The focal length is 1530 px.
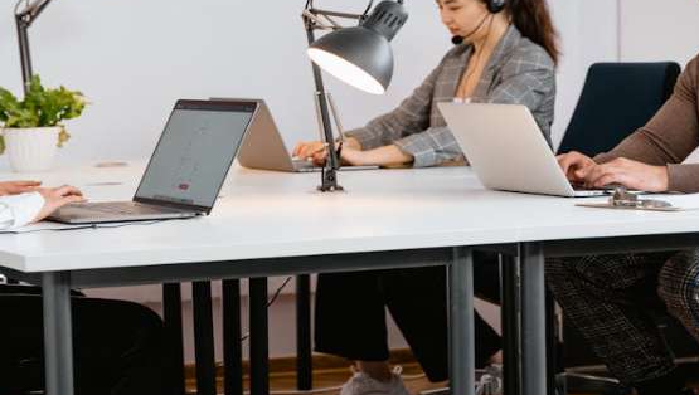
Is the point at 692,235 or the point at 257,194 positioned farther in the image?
the point at 257,194

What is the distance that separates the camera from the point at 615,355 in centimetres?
332

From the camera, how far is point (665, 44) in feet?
16.1

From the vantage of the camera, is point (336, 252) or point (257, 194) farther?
point (257, 194)

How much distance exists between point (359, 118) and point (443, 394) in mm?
1295

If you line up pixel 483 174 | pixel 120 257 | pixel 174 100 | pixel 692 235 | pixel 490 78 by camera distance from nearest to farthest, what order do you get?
1. pixel 120 257
2. pixel 692 235
3. pixel 483 174
4. pixel 490 78
5. pixel 174 100

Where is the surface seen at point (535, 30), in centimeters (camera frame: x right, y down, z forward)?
(50, -45, 421)

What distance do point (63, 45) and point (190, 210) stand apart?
86.1 inches

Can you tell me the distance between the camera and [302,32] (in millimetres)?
5025

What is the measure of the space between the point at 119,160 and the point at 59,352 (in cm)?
261

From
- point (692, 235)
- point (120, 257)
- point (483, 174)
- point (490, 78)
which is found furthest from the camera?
point (490, 78)

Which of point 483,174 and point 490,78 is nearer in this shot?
point 483,174

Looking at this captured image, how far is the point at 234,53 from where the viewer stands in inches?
195

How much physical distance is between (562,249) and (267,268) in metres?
0.52

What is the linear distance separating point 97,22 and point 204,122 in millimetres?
2114

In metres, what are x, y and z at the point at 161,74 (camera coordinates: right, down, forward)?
(-0.60, -0.39, 4.86)

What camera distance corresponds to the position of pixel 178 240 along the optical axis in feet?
7.44

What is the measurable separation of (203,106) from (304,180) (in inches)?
31.6

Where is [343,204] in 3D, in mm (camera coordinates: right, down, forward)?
(-12, 13, 2908)

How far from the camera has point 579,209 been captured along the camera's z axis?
272 cm

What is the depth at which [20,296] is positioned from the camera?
2.65 m

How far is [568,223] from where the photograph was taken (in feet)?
8.15

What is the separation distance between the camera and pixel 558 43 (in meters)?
4.28
